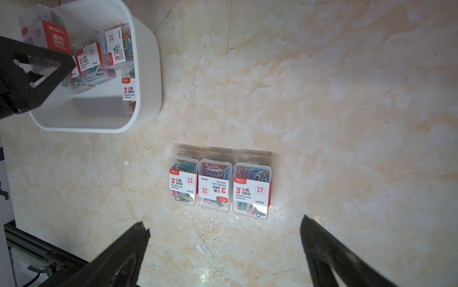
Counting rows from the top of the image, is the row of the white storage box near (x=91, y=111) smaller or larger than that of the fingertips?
smaller
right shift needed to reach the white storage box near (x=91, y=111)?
no
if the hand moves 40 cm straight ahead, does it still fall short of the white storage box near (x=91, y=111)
no
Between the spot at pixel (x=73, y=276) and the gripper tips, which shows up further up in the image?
the gripper tips
